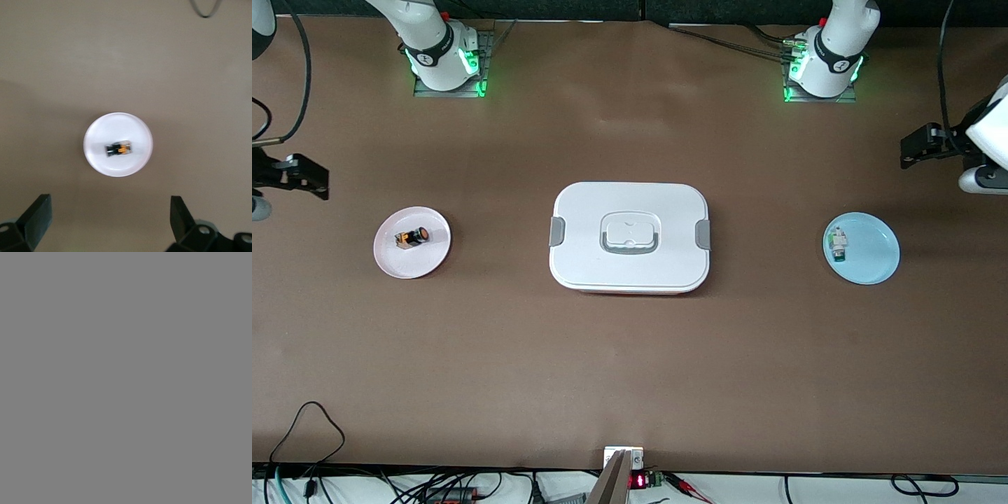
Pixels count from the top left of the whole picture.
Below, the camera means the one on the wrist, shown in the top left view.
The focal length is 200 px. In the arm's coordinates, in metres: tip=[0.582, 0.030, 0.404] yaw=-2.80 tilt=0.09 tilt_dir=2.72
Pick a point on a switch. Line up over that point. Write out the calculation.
Switch: at (118, 149)
Going straight down, the gripper lands at: (111, 123)
Gap right in the image ≈ 0.019 m
Gap up in the image ≈ -0.067 m
Image right, in the arm's axes = (cos(yaw), sin(yaw)) = (cos(-2.80), sin(-2.80)) = (-0.942, -0.335)
Image up, in the arm's axes = (-sin(yaw), cos(yaw)) = (0.335, -0.942)
Move = gap right * image right + gap up * image up = 0.019 * (-0.942, -0.335) + (-0.067) * (0.335, -0.942) = (-0.040, 0.057) m
Goal = tip + move = (0.582, 0.030) + (-0.040, 0.057) = (0.542, 0.087) m
Length of the move = sqrt((-0.040)^2 + 0.057^2) = 0.070 m
Lined up before moving (within 0.02 m)? 0.070 >= 0.02, so no
